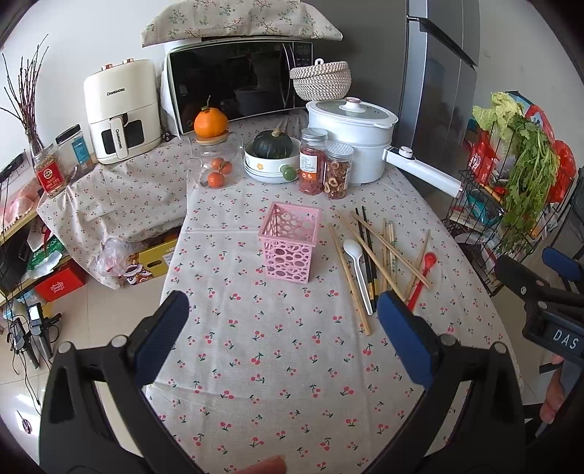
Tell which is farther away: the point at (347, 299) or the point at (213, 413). point at (347, 299)
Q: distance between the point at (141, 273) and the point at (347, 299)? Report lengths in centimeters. 68.4
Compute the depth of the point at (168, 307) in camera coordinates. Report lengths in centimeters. 8.6
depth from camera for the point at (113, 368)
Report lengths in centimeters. 4.8
